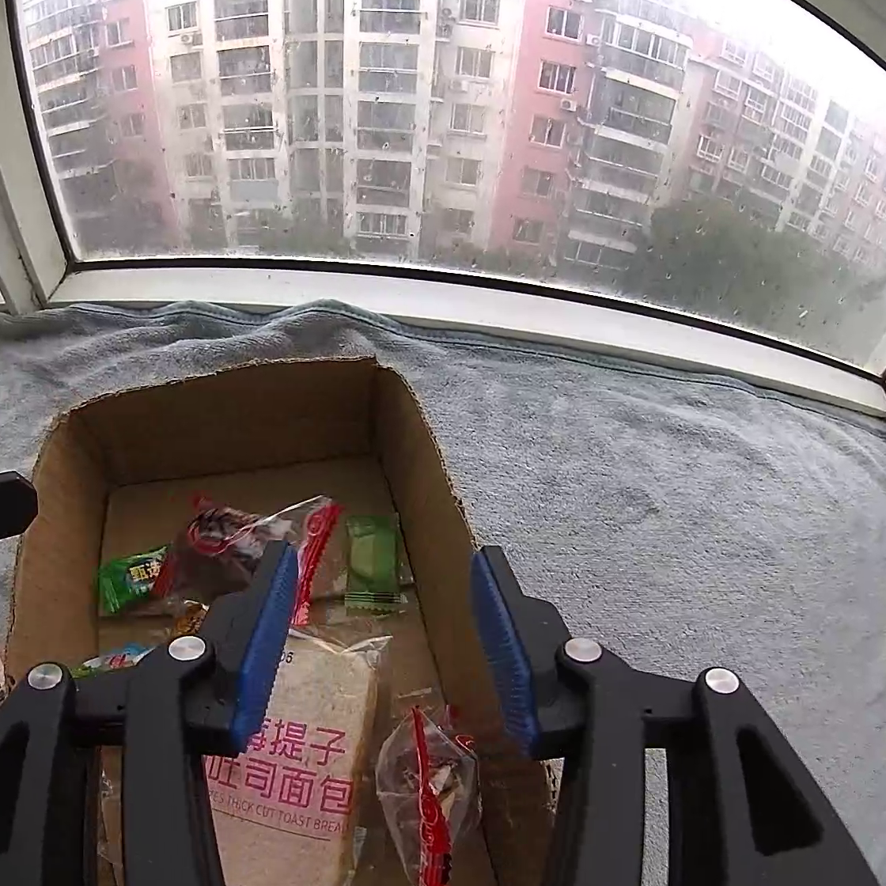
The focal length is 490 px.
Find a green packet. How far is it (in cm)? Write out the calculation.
Pixel: (374, 563)
Opposite edges: (347, 562), (400, 563)
Span in pixels = sqrt((400 - 347)**2 + (563 - 562)**2) = 53 px
Actual span ~ 2.3 cm
Distance from the camera = focal length * actual span / span in pixels = 490 * 2.3 / 53 = 21.3 cm
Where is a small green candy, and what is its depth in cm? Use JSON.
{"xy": [130, 578], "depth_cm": 19.3}
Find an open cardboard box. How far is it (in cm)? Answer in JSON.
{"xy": [423, 439], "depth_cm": 19.4}
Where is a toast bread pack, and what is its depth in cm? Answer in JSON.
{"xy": [305, 762], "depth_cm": 12.4}
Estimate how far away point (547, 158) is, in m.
0.26
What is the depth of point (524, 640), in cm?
7.9
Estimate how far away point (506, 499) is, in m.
0.24
